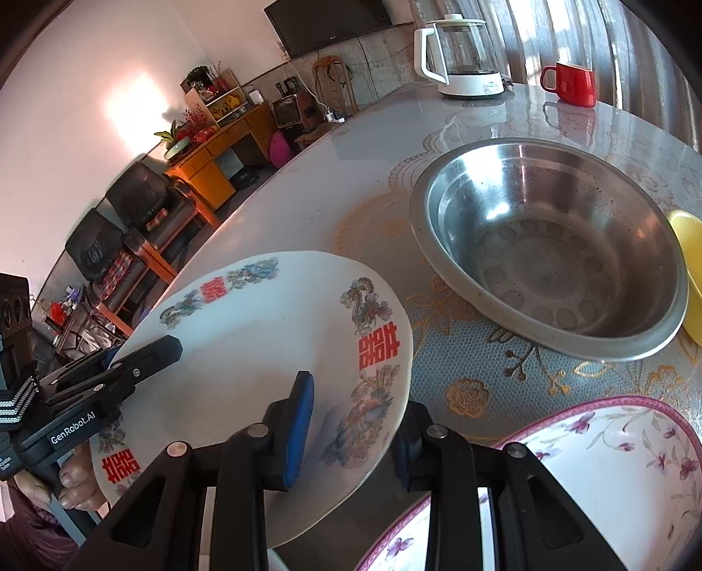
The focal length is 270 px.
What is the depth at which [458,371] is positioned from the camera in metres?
0.13

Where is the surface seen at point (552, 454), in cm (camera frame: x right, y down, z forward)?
(8.3, 6.6, 7.1)

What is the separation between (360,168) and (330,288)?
0.21 metres

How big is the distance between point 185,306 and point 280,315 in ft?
0.26

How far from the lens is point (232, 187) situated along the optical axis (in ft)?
7.94

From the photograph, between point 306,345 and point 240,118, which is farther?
point 240,118

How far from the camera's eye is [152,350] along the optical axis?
135mm

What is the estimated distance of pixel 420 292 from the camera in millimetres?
171

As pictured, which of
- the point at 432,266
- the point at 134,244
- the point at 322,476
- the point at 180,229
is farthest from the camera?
the point at 180,229

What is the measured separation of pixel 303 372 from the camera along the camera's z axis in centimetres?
11.1

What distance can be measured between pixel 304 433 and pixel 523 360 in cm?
11.6

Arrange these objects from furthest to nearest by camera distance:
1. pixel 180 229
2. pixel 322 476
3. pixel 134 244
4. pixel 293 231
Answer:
pixel 180 229 → pixel 134 244 → pixel 293 231 → pixel 322 476

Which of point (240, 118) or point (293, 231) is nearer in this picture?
point (293, 231)

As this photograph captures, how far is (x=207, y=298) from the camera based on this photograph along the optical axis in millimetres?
183

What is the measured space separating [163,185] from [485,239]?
2814 millimetres

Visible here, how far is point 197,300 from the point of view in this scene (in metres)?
0.18

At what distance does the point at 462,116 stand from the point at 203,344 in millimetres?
441

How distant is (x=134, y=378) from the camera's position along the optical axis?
0.383 feet

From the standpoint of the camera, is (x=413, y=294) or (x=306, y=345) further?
(x=413, y=294)

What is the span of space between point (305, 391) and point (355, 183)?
0.24m

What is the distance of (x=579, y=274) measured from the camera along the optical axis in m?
0.14

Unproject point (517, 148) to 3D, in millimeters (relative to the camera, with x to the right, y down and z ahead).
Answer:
(116, -98, 147)

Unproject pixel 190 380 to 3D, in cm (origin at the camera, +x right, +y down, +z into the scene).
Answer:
(-10.8, 6.2, 15.2)
